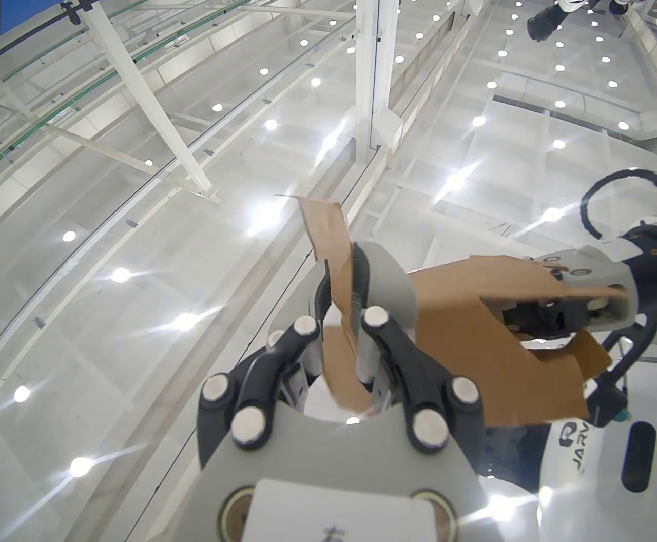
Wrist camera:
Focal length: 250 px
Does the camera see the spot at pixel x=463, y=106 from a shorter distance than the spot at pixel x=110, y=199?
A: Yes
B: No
B
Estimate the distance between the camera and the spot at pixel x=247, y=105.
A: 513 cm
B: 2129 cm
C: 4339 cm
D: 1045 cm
A
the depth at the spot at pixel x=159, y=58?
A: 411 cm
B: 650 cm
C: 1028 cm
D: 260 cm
A
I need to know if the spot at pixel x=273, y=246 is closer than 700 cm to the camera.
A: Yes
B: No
A
